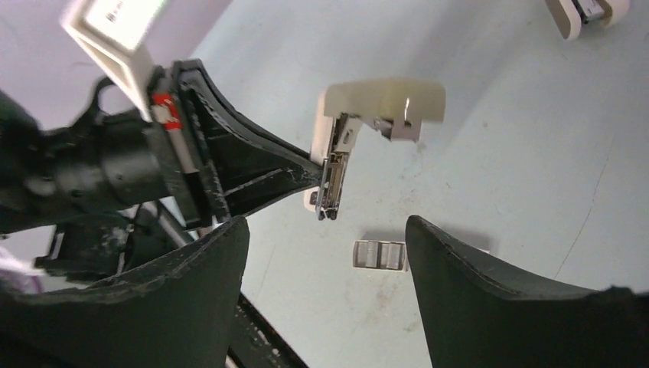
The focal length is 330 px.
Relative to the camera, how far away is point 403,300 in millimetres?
330

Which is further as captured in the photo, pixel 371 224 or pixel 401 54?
pixel 401 54

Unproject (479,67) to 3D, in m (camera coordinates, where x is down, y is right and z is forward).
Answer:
(-0.136, 0.177, 0.380)

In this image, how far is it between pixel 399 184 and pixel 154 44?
54.9cm

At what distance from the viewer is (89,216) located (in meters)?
0.37

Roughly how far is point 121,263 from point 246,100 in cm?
28.9

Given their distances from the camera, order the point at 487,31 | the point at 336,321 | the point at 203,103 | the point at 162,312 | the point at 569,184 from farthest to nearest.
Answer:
the point at 487,31 > the point at 336,321 > the point at 569,184 > the point at 203,103 > the point at 162,312

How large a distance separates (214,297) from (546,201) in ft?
1.03

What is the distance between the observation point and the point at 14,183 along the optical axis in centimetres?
17.5

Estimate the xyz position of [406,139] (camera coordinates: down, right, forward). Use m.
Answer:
(-0.020, 0.034, 0.142)

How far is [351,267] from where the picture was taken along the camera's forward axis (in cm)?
36.3

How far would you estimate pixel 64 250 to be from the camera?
13.65 inches

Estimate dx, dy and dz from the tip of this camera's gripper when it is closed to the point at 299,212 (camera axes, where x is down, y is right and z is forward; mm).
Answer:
(18, -34, 266)

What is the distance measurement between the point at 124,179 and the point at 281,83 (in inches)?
13.90

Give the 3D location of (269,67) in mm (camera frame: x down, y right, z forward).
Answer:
(-187, -93, 529)

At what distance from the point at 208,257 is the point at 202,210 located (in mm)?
118

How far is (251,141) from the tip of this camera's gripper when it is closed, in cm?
9.2

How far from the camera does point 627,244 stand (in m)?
0.27

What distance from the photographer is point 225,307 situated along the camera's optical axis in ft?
0.38

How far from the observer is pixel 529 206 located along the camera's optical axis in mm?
310

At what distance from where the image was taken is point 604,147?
30.0 cm

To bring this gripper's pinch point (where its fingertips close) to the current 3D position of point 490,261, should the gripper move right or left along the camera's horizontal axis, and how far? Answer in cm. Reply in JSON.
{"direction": "right", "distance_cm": 4.6}

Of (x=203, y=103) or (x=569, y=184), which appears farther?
(x=569, y=184)

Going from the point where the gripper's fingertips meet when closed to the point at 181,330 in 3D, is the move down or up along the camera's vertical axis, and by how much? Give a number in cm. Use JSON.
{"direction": "down", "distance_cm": 1.9}

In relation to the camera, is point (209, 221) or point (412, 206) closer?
point (209, 221)

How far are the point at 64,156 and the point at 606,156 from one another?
420 millimetres

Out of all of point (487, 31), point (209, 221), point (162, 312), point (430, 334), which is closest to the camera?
point (162, 312)
